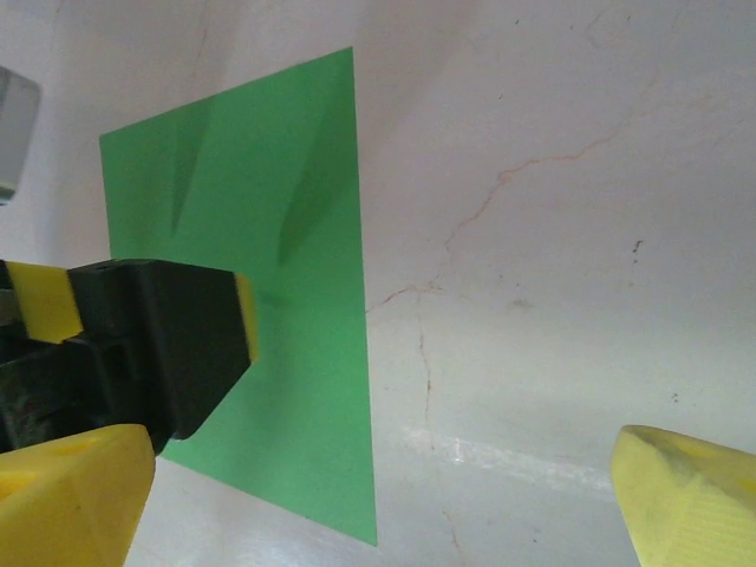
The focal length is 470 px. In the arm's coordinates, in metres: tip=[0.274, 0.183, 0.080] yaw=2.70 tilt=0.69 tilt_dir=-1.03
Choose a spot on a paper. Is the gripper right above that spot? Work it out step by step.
Paper: at (238, 180)
Going straight down, the gripper lands at: (500, 370)
Offset right in the image ≈ -0.126 m
Offset up in the image ≈ 0.068 m
Image right, in the arm's axes = (cos(yaw), sin(yaw)) = (cos(2.70), sin(2.70)) = (-0.904, 0.427)
Image up, in the arm's axes = (-sin(yaw), cos(yaw)) = (-0.427, -0.904)
Move = offset right × image right + offset up × image up = -0.126 × (-0.904, 0.427) + 0.068 × (-0.427, -0.904) = (0.085, -0.115) m
Goal = tip + move = (0.274, 0.183) + (0.085, -0.115) = (0.359, 0.068) m
Distance to move = √(0.085² + (-0.115)²) = 0.143 m
Lined up (within 0.02 m)? 0.143 ≥ 0.02, so no
